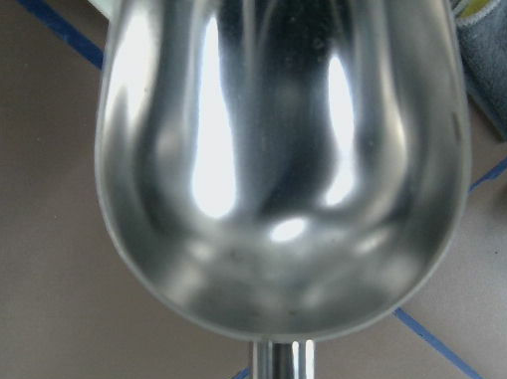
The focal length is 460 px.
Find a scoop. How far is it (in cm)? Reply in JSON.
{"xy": [283, 131], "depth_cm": 14.4}
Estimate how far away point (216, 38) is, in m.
0.147
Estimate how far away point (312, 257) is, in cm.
13.6
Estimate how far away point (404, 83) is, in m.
0.150
